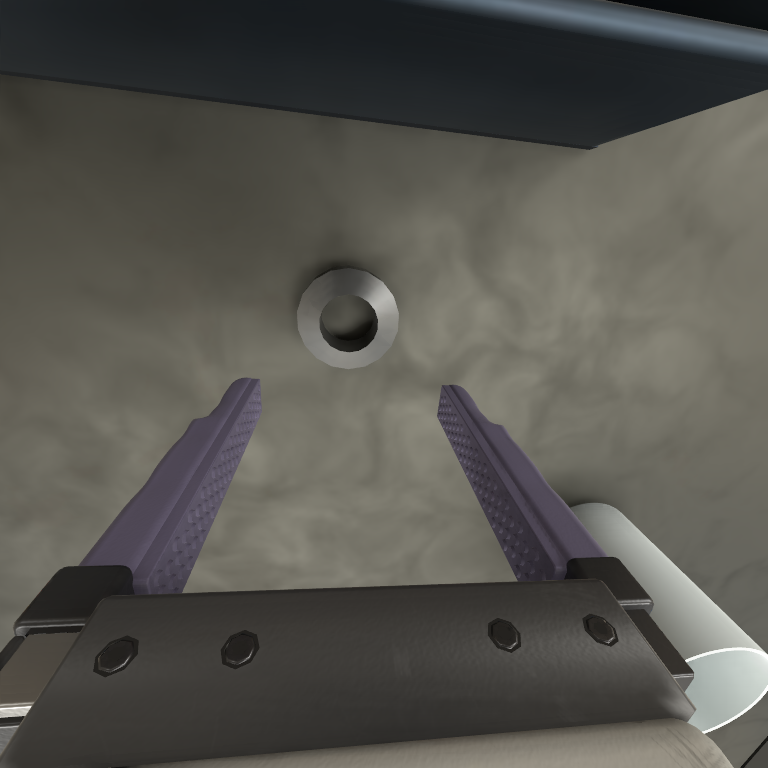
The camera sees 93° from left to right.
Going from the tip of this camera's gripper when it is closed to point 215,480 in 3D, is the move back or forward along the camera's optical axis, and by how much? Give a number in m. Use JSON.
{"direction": "back", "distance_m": 0.064}

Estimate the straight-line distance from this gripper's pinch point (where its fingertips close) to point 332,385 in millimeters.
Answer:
100

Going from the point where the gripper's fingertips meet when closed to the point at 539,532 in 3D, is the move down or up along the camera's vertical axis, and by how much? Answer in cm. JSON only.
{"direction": "down", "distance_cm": 2.9}

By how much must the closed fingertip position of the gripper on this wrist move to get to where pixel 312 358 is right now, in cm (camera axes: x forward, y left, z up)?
(8.7, 3.6, 2.4)

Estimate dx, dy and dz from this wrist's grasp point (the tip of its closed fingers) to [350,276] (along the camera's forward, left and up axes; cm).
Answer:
(4.9, 0.6, 7.0)

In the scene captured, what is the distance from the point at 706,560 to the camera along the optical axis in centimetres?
38.6

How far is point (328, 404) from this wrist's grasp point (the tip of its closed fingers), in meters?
0.106

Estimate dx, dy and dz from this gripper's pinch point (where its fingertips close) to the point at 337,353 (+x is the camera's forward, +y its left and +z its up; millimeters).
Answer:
(62, 15, 26)

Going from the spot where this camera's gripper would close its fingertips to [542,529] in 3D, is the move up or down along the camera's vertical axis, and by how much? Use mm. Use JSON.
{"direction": "down", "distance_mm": 29}

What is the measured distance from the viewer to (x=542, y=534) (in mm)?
87

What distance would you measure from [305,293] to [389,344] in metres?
0.061

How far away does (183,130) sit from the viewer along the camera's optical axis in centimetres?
19.8

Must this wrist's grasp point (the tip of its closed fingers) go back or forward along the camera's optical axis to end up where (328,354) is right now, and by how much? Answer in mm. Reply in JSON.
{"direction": "forward", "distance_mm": 64}

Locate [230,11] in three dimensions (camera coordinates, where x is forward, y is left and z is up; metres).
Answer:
(0.109, 0.046, 0.111)

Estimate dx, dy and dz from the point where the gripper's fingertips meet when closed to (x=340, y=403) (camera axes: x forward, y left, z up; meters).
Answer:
(0.103, 0.018, -0.008)

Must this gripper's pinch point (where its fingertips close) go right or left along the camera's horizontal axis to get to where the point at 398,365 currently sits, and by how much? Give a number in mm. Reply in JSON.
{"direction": "right", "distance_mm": 25}

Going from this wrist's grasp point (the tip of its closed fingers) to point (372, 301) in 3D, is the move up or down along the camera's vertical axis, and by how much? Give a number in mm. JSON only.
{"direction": "up", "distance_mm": 56}

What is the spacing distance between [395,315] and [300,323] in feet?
0.194

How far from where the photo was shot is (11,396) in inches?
9.58

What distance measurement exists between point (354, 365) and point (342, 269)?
2.38 inches
